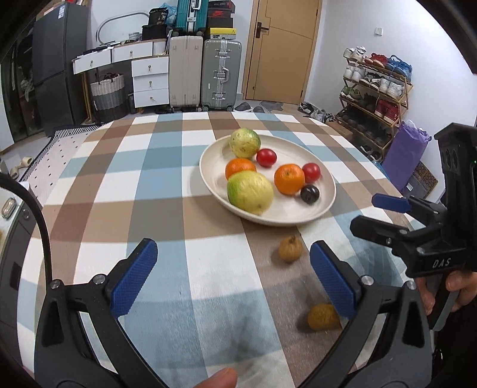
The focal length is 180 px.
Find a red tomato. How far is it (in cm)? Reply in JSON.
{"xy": [265, 156], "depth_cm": 27.2}
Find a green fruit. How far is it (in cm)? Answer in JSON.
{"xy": [249, 190], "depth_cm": 18.3}
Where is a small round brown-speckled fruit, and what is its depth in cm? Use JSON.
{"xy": [323, 317], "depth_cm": 10.8}
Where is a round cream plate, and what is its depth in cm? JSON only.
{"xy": [287, 210], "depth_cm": 22.4}
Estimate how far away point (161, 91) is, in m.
1.433
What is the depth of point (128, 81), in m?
1.394
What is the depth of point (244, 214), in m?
0.182
